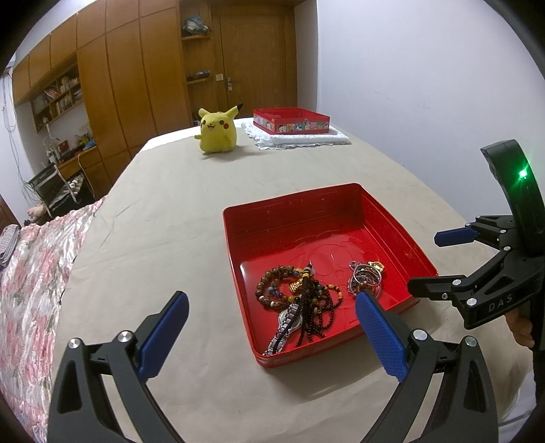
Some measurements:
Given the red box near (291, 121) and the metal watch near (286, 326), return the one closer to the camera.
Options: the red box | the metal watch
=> the metal watch
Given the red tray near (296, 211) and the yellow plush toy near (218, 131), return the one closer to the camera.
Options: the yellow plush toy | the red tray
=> the red tray
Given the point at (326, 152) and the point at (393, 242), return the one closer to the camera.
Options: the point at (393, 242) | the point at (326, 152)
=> the point at (393, 242)
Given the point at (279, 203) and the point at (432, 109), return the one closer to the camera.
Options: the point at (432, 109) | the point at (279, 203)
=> the point at (279, 203)
